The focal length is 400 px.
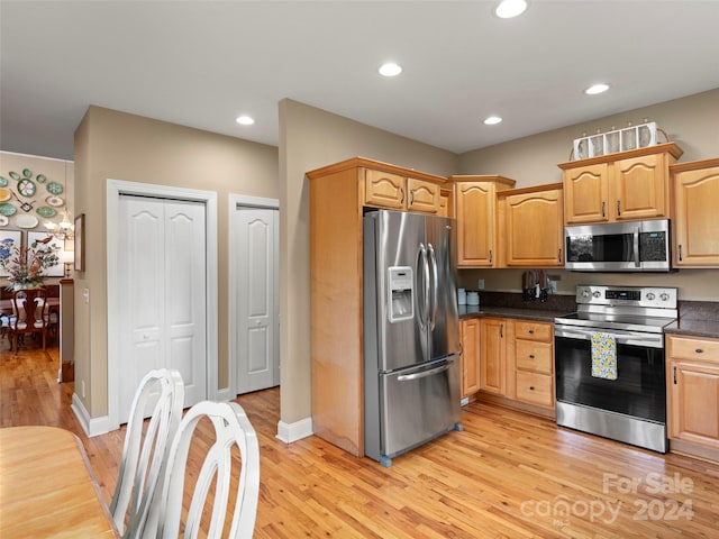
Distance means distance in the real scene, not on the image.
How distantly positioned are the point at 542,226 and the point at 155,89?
11.6 ft

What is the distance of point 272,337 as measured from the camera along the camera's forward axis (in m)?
4.55

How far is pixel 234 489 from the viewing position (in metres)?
2.50

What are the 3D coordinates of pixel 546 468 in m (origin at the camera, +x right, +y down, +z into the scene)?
(1.26, 1.35, 2.73)

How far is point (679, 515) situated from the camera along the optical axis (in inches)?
86.7

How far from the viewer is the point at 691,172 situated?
9.99 feet

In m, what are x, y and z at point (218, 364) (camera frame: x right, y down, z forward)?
(-1.43, 0.96, 4.09)

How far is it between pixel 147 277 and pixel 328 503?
101 inches

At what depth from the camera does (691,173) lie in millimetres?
3045

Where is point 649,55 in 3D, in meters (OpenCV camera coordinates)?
(1.90, -1.40, 2.65)

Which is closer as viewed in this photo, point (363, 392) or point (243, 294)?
point (363, 392)

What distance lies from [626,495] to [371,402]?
1628 millimetres

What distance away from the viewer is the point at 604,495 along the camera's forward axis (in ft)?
7.86

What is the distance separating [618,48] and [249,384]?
4.29 metres

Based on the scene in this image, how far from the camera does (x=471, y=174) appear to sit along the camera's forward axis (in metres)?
4.87

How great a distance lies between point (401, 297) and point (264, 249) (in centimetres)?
209

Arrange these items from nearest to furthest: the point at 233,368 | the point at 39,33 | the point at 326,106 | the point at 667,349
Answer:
the point at 39,33
the point at 667,349
the point at 326,106
the point at 233,368

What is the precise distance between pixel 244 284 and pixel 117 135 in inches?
70.2

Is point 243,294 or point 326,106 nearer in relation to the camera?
point 326,106

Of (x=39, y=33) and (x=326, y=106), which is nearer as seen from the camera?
(x=39, y=33)

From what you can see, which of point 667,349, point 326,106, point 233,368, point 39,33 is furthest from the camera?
point 233,368

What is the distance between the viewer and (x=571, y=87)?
3100mm

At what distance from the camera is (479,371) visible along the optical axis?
3973 millimetres
